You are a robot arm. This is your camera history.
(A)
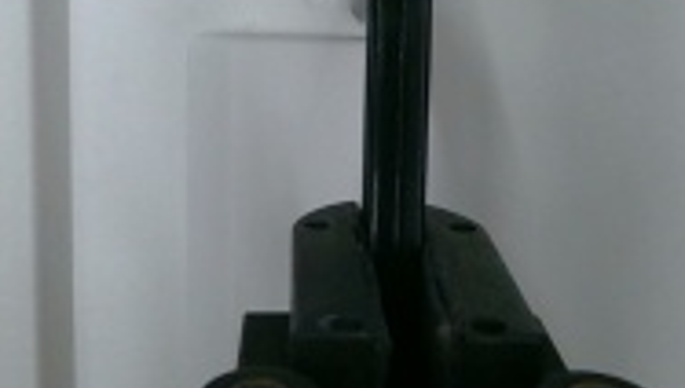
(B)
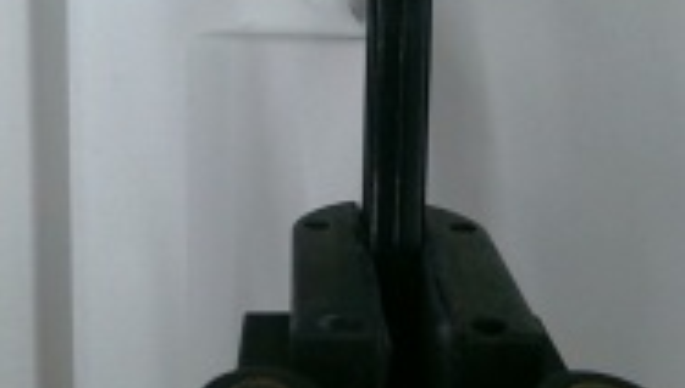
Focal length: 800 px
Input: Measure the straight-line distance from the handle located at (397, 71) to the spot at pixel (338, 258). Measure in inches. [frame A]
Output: 0.9 inches
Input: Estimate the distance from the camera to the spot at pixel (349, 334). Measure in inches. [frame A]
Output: 3.0 inches
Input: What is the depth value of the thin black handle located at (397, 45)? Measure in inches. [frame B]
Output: 3.6 inches
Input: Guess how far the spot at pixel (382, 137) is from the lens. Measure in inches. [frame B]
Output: 3.7 inches
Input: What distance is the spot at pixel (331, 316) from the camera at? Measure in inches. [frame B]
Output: 3.2 inches
